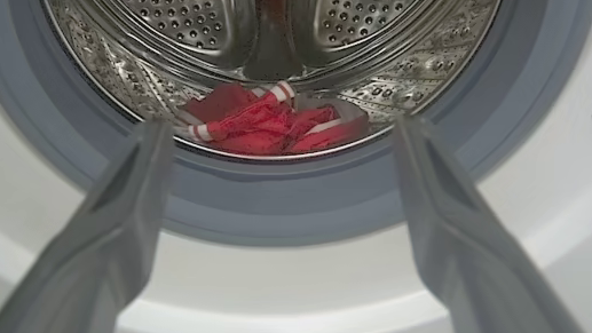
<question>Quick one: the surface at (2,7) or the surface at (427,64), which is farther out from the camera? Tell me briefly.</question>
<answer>The surface at (427,64) is further.</answer>
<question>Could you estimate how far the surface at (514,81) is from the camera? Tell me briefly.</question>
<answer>Approximately 0.330m.</answer>
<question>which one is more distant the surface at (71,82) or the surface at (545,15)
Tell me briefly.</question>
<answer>Looks like the surface at (71,82).</answer>
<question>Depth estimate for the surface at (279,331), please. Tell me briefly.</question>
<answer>Around 0.436m.</answer>
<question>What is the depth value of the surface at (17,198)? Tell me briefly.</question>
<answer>The surface at (17,198) sits about 0.366m away.</answer>
